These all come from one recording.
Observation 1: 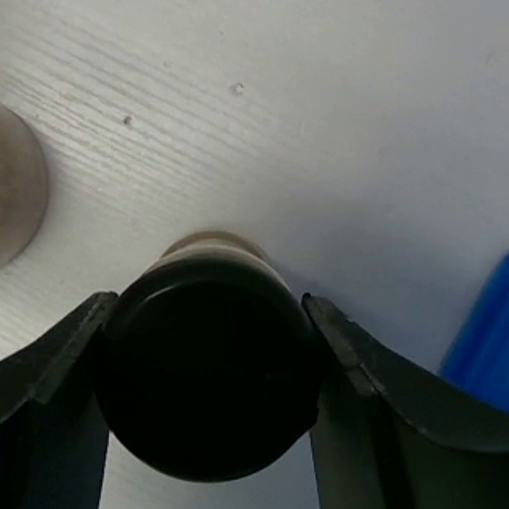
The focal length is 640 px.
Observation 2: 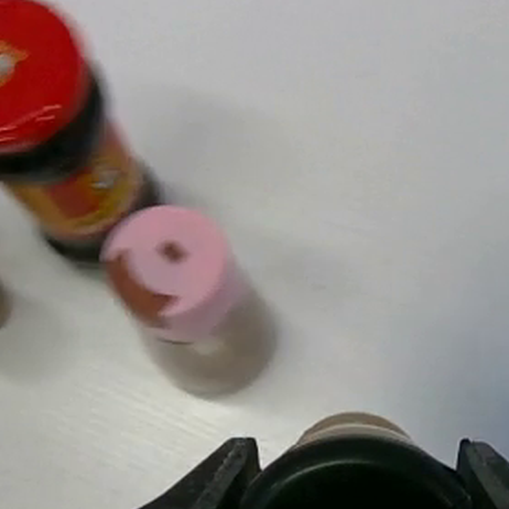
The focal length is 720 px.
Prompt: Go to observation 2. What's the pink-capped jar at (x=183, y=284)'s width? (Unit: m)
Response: ~0.044 m

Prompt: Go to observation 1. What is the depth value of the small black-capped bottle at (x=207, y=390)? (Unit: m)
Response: ~0.115 m

